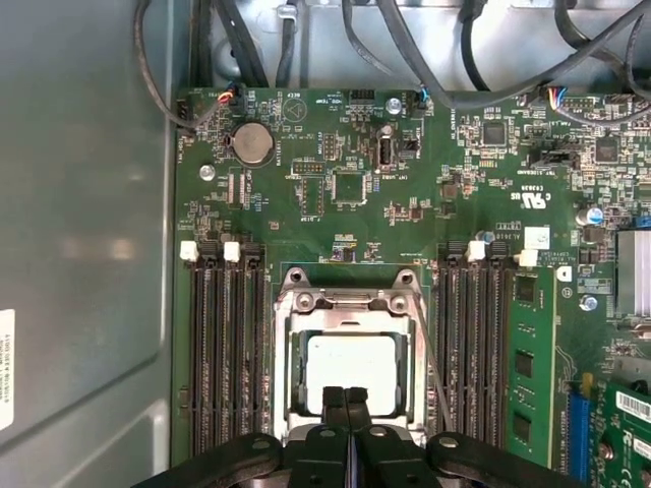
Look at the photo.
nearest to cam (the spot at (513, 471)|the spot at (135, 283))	spot at (513, 471)
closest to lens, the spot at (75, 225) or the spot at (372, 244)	spot at (75, 225)
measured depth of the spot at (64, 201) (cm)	12.4
